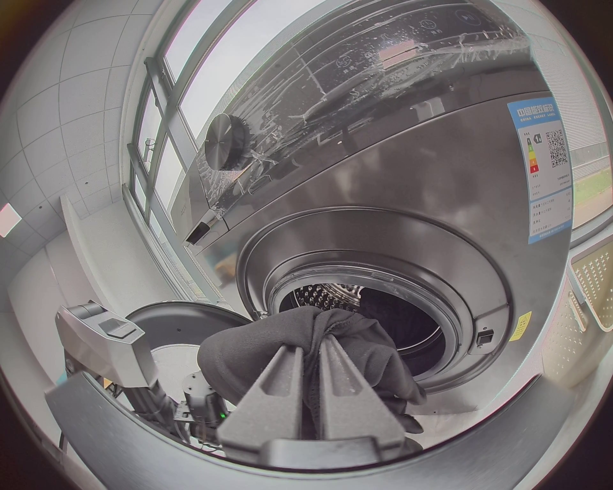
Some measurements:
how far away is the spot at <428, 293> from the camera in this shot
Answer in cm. About 14.1 centimetres.
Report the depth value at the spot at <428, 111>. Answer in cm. About 7.2 centimetres.
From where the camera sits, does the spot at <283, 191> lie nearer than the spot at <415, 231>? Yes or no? No.
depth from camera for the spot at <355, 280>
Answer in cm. About 17.1 centimetres.
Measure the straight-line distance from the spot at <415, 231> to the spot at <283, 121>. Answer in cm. About 13.7 centimetres.
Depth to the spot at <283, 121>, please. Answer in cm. About 11.1 centimetres.
